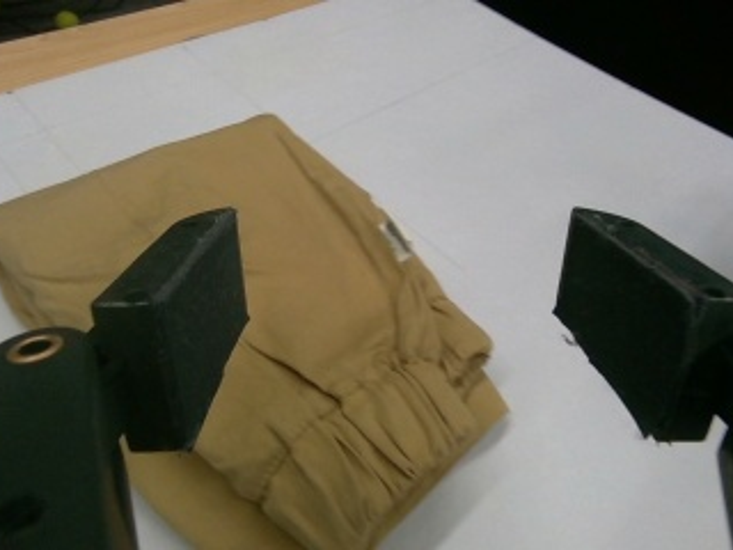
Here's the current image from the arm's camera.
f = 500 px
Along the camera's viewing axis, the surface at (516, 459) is 211 mm out.
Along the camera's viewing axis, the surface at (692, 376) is 75 mm out.
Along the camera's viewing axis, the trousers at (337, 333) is 210 mm out.
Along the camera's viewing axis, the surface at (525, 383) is 234 mm out.
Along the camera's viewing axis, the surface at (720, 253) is 307 mm out.
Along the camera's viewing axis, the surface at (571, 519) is 198 mm out.
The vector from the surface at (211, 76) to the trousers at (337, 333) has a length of 246 mm.
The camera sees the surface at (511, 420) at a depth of 222 mm.
